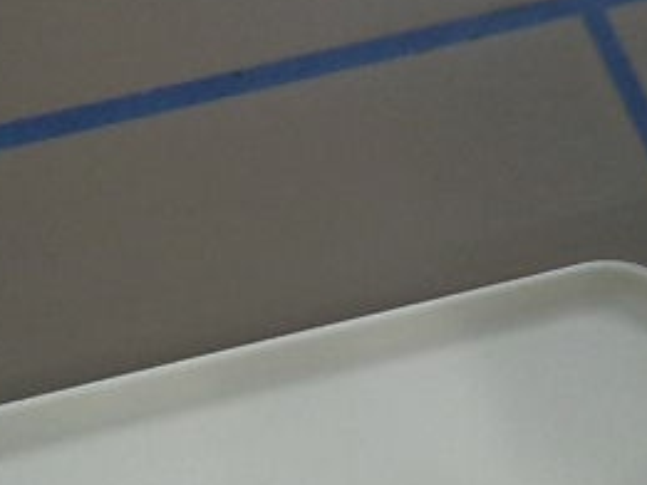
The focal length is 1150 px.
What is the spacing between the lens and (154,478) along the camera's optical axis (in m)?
0.344

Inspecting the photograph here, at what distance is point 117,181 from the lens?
38.5 centimetres

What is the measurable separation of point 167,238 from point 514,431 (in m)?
0.128

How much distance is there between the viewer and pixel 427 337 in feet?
1.215

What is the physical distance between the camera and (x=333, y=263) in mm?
380

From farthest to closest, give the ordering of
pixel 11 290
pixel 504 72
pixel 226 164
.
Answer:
pixel 504 72 > pixel 226 164 > pixel 11 290

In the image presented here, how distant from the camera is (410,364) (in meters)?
0.367

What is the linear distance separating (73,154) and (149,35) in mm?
52

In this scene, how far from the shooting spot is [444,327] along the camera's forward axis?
371 millimetres

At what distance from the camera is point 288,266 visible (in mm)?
378

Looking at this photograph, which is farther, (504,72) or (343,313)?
(504,72)

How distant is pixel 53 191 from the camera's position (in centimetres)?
38.1

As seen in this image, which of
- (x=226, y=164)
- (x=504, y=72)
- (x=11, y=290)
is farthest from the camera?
(x=504, y=72)

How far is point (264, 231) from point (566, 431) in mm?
118

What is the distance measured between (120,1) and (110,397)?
14.6 centimetres

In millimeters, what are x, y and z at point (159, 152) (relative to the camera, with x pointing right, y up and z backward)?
(-54, 30, -391)

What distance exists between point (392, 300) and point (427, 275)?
15mm

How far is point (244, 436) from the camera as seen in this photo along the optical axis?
352 millimetres

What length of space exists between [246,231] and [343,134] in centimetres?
5.0

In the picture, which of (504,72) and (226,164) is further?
(504,72)

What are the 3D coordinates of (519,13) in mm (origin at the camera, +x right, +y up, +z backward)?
(72, 83, -429)

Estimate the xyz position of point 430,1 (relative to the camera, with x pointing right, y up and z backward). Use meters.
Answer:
(0.039, 0.087, -0.427)
